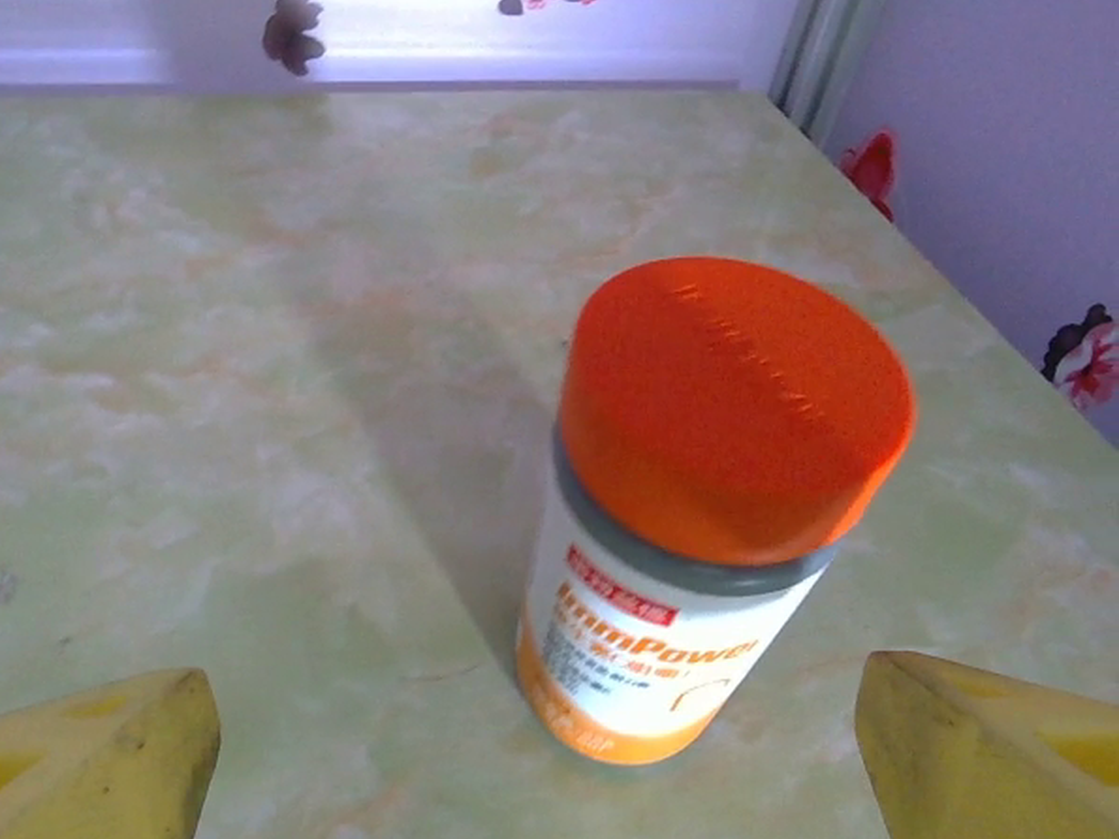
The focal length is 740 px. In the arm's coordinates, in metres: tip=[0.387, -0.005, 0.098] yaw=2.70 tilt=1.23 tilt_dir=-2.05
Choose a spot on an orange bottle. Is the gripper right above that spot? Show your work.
Orange bottle: at (736, 411)
Spot straight below the gripper: below the picture
Offset right in the picture ~ 0.028 m
Offset up in the picture ~ 0.033 m
Picture right, in the arm's axes = (cos(yaw), sin(yaw)) = (cos(2.70), sin(2.70)) = (-0.904, 0.427)
Picture up, in the arm's axes = (-sin(yaw), cos(yaw)) = (-0.427, -0.904)
Move = offset right * picture right + offset up * picture up = 0.028 * (-0.904, 0.427) + 0.033 * (-0.427, -0.904) = (-0.039, -0.018) m
Goal = tip + move = (0.387, -0.005) + (-0.039, -0.018) = (0.348, -0.023) m
Distance to move = sqrt((-0.039)**2 + (-0.018)**2) = 0.043 m
Lined up (within 0.02 m)? 0.043 >= 0.02, so no
